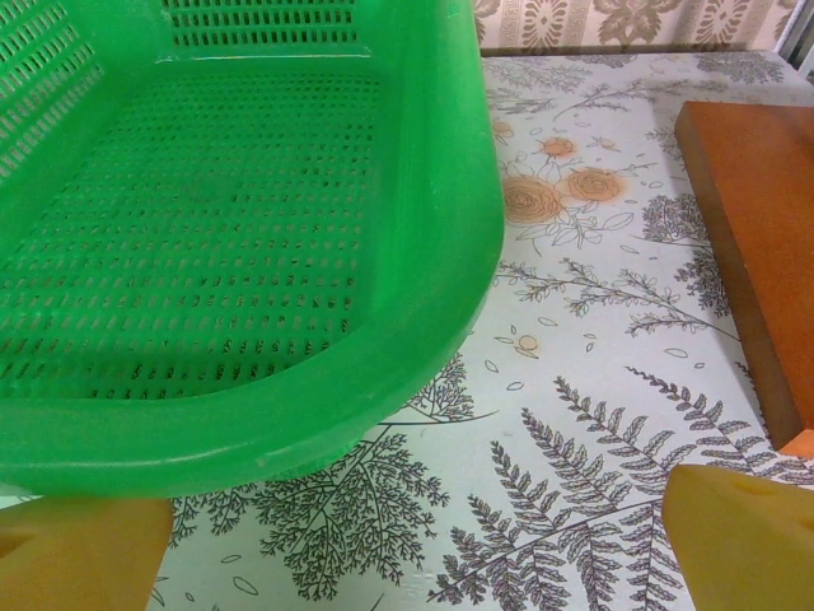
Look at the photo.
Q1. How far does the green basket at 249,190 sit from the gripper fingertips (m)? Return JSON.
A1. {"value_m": 0.214}

